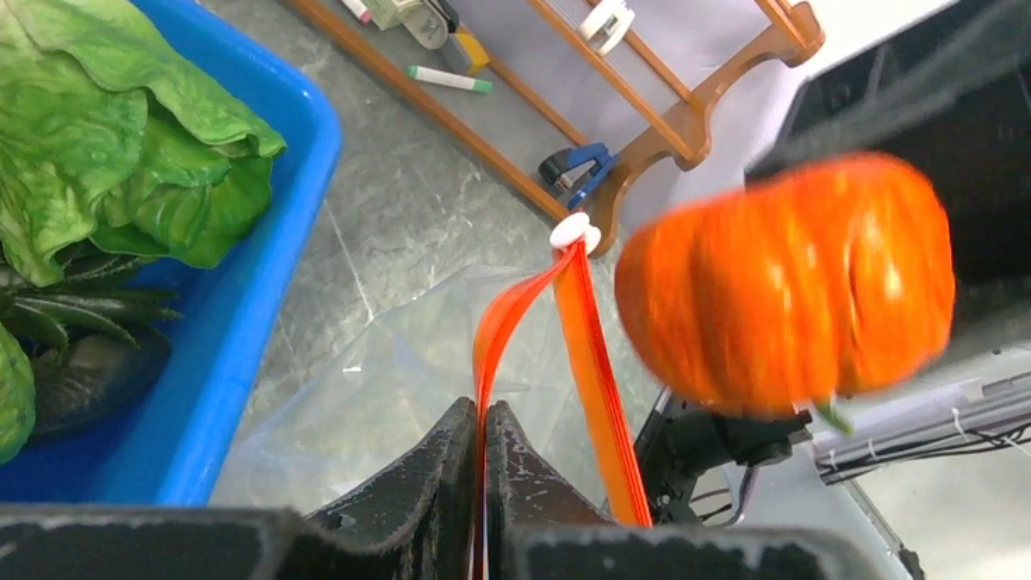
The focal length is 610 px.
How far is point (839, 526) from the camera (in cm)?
83.6
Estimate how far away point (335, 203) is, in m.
0.51
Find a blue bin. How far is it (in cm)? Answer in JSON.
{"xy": [146, 461], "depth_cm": 25.8}
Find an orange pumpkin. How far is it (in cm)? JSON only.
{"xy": [785, 283], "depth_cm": 12.5}
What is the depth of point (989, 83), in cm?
14.6
